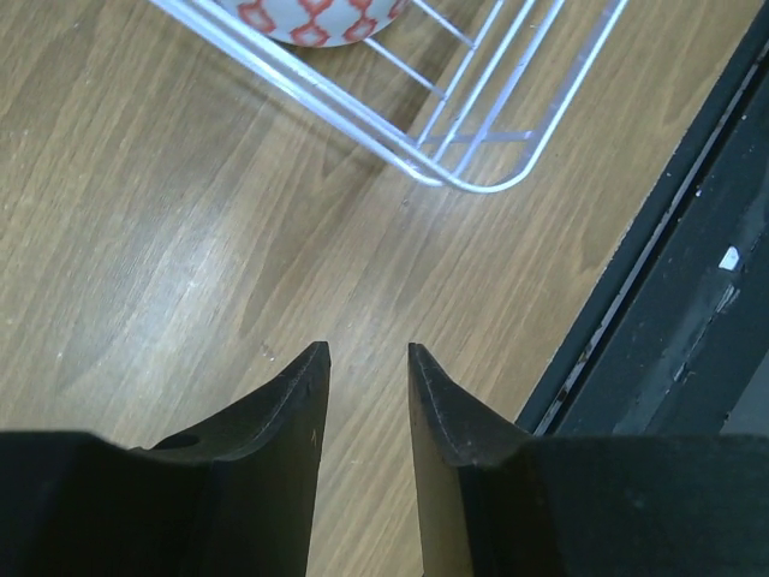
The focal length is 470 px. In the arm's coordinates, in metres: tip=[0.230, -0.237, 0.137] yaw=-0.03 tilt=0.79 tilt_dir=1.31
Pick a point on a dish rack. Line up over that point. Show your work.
Dish rack: pixel (449, 105)
Going straight down, the gripper lands at: (328, 303)
Gap right in the image ≈ 0.070 m
Gap up in the image ≈ 0.112 m
Image right, in the arm's axes = (cos(yaw), sin(yaw)) = (cos(-0.03), sin(-0.03)) = (1.000, -0.030)
Image up, in the arm's axes = (-sin(yaw), cos(yaw)) = (0.030, 1.000)
Move = gap right × image right + gap up × image up = 0.070 × (1.000, -0.030) + 0.112 × (0.030, 1.000) = (0.073, 0.110) m
New position = tip + move = (0.230, -0.237) + (0.073, 0.110) = (0.303, -0.127) m
Length of the move = √(0.073² + 0.110²) = 0.132 m
Lined up to begin with (within 0.02 m)? 0.132 ≥ 0.02, so no
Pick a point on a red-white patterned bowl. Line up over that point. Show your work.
Red-white patterned bowl: pixel (303, 23)
Going straight down, the gripper lands at: (328, 303)
Gap right in the image ≈ -0.014 m
Gap up in the image ≈ 0.128 m
Image right, in the arm's axes = (cos(yaw), sin(yaw)) = (cos(-0.03), sin(-0.03)) = (1.000, -0.030)
Image up, in the arm's axes = (-sin(yaw), cos(yaw)) = (0.030, 1.000)
Move = gap right × image right + gap up × image up = -0.014 × (1.000, -0.030) + 0.128 × (0.030, 1.000) = (-0.010, 0.128) m
New position = tip + move = (0.230, -0.237) + (-0.010, 0.128) = (0.220, -0.109) m
Length of the move = √((-0.010)² + 0.128²) = 0.128 m
Lined up to begin with (within 0.02 m)? 0.128 ≥ 0.02, so no
